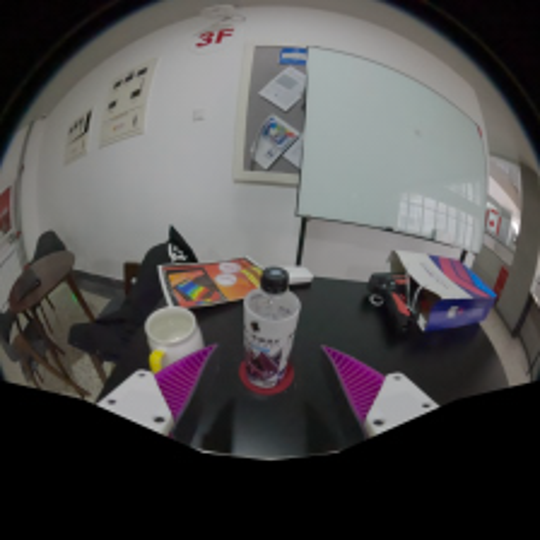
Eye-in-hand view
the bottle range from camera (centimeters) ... 23.1
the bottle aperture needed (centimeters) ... 5.9
